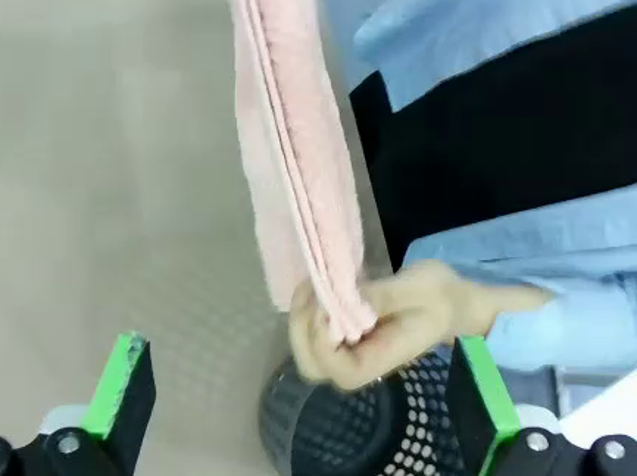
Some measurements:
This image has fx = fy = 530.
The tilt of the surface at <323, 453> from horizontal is 3 degrees.
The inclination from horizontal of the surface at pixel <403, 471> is 73 degrees.
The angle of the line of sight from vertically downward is 23 degrees.
